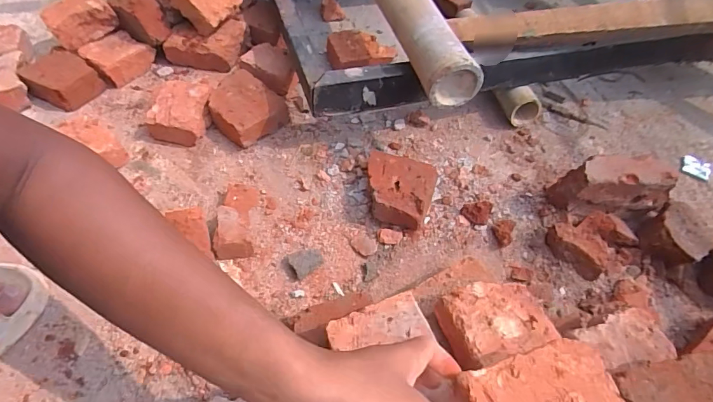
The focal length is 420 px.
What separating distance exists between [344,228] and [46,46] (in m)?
0.702

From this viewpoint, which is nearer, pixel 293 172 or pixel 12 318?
pixel 12 318

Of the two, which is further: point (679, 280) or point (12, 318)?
point (679, 280)

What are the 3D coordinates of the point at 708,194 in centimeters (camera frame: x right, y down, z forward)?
(60.0, -1.1, 70.8)

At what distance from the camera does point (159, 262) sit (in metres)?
0.270

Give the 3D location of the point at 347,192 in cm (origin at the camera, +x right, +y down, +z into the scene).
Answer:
(-1.4, -1.4, 66.5)

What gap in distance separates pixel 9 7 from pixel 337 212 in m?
0.839

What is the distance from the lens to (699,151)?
775 millimetres

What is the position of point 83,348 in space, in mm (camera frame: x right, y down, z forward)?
(-327, 176, 498)

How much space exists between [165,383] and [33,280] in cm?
21.9

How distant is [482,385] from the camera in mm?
326

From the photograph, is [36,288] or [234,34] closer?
[36,288]

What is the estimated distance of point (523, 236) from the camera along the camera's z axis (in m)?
0.621

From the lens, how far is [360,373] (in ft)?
0.856

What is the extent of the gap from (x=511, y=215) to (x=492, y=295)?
0.209 meters

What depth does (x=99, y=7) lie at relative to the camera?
0.727 meters

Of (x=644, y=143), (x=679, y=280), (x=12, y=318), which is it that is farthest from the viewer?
(x=644, y=143)

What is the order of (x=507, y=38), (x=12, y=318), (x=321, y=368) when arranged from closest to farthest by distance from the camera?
(x=321, y=368), (x=12, y=318), (x=507, y=38)

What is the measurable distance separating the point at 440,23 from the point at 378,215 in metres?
0.287

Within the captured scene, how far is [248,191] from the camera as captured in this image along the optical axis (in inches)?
25.01

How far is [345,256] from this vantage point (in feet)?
1.966

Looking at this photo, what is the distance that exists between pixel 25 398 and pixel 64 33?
0.588 metres

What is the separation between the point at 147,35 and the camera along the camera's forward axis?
75.7 cm
